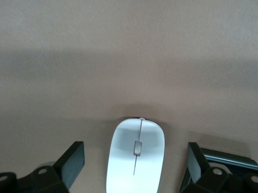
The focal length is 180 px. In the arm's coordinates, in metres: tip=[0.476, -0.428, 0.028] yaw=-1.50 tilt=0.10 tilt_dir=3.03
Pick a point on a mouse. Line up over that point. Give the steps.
Mouse: at (135, 159)
Spot straight below the gripper: (137, 144)
Gap right in the picture ≈ -0.002 m
Gap up in the picture ≈ -0.015 m
Picture right, in the arm's axes = (cos(yaw), sin(yaw)) = (cos(-1.50), sin(-1.50)) = (0.071, -0.997)
Picture up, in the arm's axes = (-sin(yaw), cos(yaw)) = (0.997, 0.071)
Move = gap right × picture right + gap up × picture up = -0.002 × (0.071, -0.997) + (-0.015) × (0.997, 0.071) = (-0.015, 0.001) m
New position = tip + move = (0.476, -0.428) + (-0.015, 0.001) = (0.461, -0.427) m
Distance to move = √((-0.015)² + 0.001²) = 0.015 m
Lined up before moving (within 0.02 m)? 0.015 < 0.02, so yes
